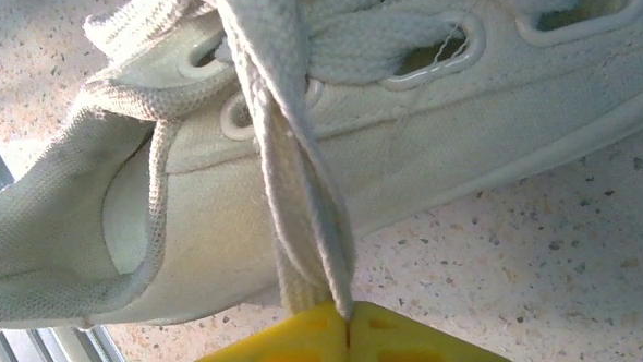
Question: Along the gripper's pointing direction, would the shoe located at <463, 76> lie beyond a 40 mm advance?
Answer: no

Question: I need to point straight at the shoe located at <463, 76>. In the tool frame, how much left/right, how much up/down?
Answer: right 2.3 cm / up 5.0 cm

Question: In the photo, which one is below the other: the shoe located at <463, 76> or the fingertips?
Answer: the fingertips

